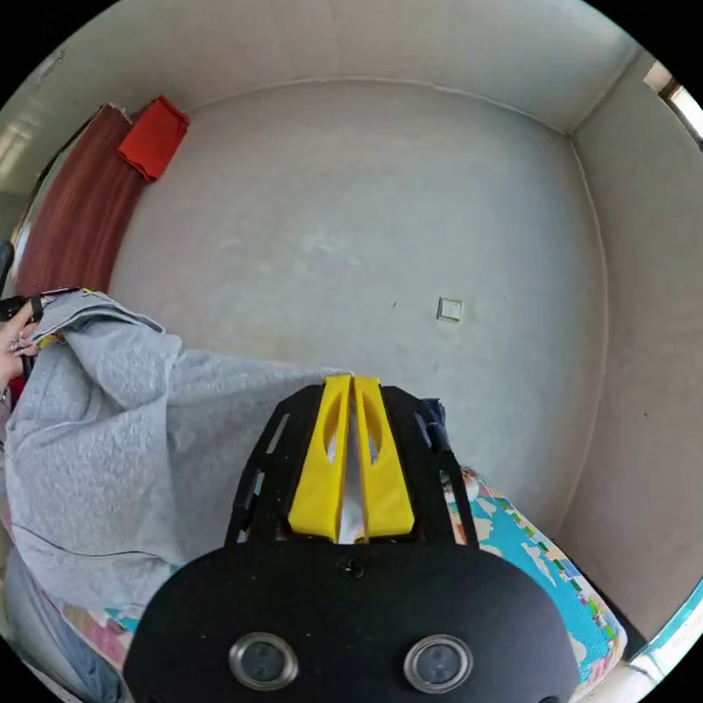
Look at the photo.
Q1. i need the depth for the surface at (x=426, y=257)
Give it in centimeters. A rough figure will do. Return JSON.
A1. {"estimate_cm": 123}

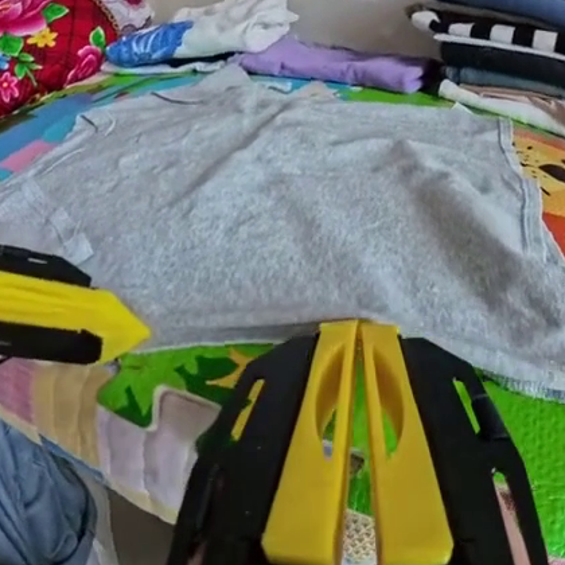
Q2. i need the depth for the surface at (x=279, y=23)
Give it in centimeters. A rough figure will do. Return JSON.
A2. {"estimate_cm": 90}

